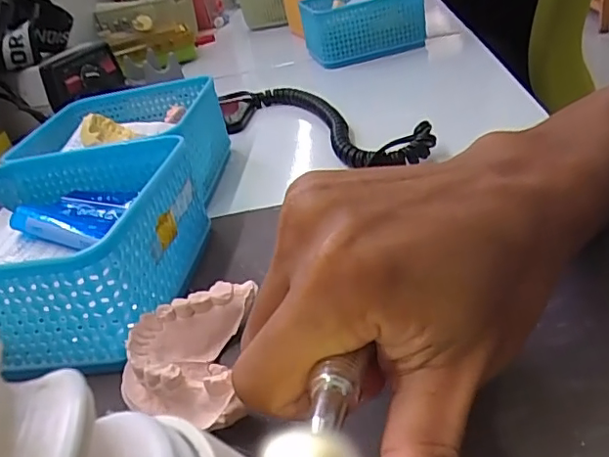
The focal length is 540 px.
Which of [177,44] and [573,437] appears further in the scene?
[177,44]

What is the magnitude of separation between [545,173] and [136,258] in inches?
6.76

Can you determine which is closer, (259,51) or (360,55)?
(360,55)

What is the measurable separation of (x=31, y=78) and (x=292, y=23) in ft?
1.194

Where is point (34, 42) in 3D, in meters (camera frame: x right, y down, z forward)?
(-0.276, -0.190, 0.555)

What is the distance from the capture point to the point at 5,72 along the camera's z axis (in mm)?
553

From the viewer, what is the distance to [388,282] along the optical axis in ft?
0.453

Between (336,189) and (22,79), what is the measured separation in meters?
0.511

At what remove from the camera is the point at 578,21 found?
1.239 meters

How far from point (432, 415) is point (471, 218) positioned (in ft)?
0.184

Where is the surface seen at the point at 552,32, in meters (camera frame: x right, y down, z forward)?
(0.538, -0.424, 1.184)

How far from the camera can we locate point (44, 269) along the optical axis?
0.219 metres

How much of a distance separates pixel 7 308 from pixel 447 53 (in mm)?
884

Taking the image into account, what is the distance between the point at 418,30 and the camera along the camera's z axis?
630 millimetres

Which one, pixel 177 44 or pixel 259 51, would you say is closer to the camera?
pixel 177 44

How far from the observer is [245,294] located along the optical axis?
243 mm

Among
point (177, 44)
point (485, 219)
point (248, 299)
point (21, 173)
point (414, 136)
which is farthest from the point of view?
point (177, 44)

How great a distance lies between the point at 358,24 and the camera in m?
0.608

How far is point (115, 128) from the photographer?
0.405m

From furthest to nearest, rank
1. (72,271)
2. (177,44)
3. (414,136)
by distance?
(177,44) > (414,136) > (72,271)

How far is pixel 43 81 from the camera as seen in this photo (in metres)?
0.547

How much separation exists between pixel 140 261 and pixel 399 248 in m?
0.146

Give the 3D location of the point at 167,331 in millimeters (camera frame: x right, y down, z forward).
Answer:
(-59, 45, 236)
